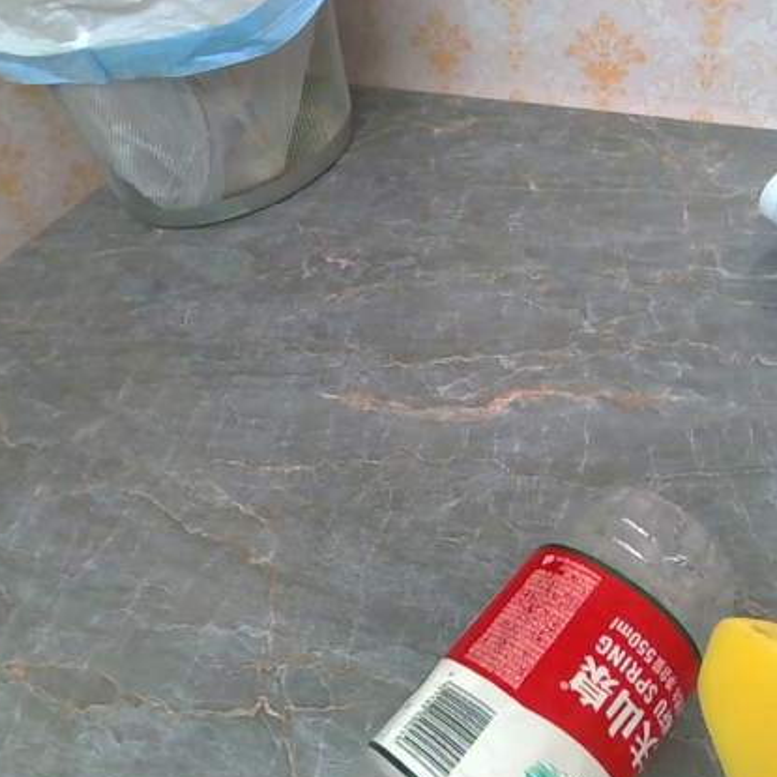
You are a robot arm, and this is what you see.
Is the gap between the fingertips and the white label seen at (485, 757) smaller than 30 cm? Yes.
